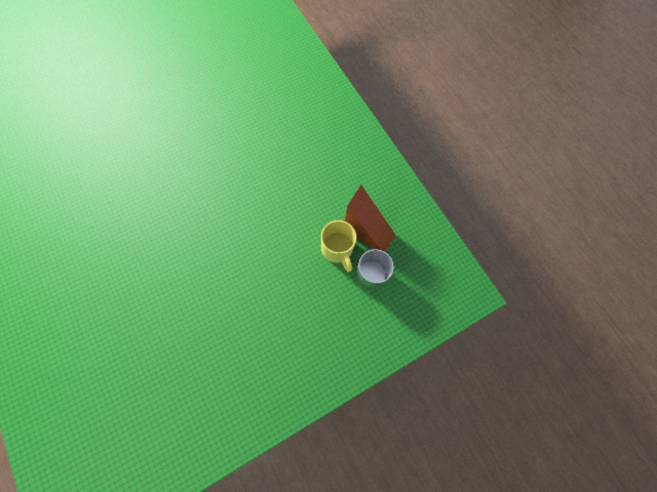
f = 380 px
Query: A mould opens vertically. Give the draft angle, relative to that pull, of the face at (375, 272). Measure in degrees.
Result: Roughly 90 deg
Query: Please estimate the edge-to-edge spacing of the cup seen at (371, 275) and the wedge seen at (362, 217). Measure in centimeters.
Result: Roughly 2.6 centimeters
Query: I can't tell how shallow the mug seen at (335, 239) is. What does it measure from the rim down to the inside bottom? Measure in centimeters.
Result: Roughly 6.6 centimeters
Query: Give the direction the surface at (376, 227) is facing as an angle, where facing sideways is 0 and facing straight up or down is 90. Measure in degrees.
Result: Roughly 39 deg
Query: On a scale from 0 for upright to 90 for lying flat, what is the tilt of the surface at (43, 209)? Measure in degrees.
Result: Roughly 90 deg
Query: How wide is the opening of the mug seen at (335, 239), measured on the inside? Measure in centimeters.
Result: Roughly 6.8 centimeters
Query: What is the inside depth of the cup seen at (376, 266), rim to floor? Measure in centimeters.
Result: Roughly 6.9 centimeters
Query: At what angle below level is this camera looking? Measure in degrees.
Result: Roughly 71 deg
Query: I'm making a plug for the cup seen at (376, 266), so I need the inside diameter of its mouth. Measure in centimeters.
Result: Roughly 6.6 centimeters
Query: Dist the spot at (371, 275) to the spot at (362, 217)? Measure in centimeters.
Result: Roughly 13.2 centimeters
